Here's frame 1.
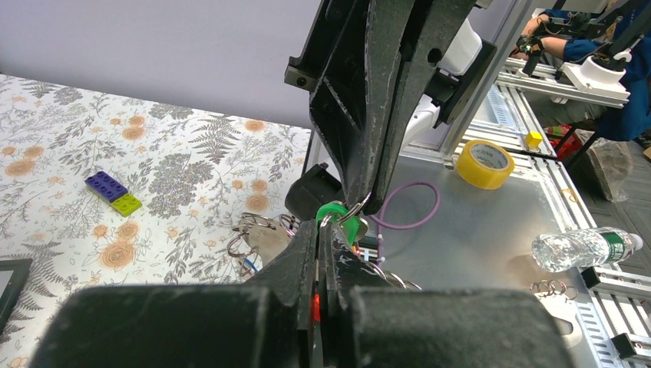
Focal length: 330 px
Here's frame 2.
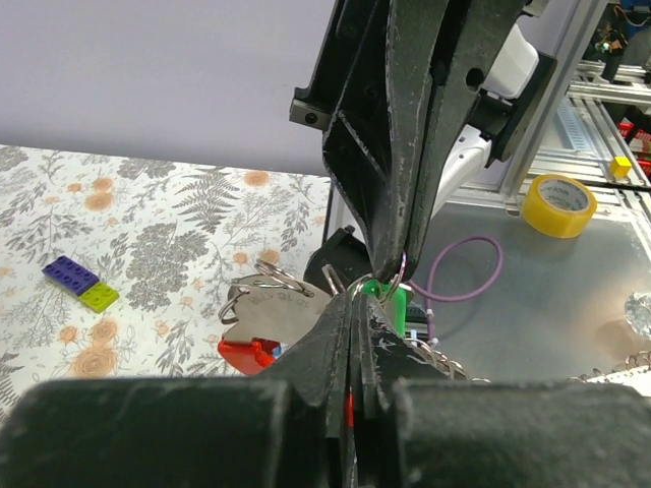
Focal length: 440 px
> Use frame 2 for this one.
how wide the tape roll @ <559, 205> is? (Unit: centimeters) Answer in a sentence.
The breadth of the tape roll @ <559, 205> is about 10.3 cm.
